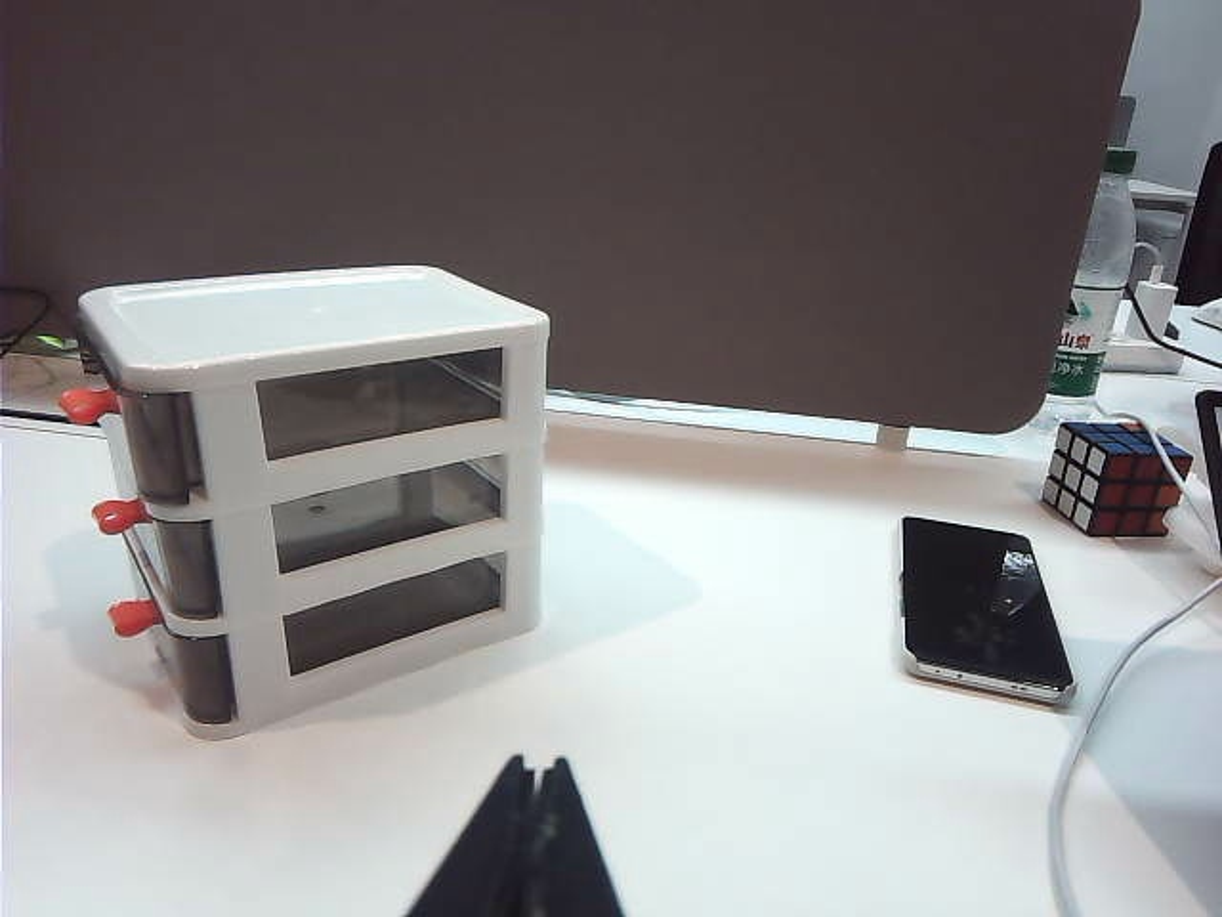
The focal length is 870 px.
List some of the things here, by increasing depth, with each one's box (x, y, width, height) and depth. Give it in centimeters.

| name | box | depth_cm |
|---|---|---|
| white cable | [1048, 579, 174, 338] | 31.2 |
| white plastic drawer organizer | [61, 267, 487, 470] | 34.2 |
| black smartphone | [901, 518, 174, 187] | 44.4 |
| rubik's cube | [1043, 422, 148, 115] | 53.9 |
| dark gray partition panel | [2, 0, 1136, 430] | 59.7 |
| plastic water bottle | [1048, 147, 88, 252] | 66.6 |
| white charger | [1104, 264, 80, 110] | 88.7 |

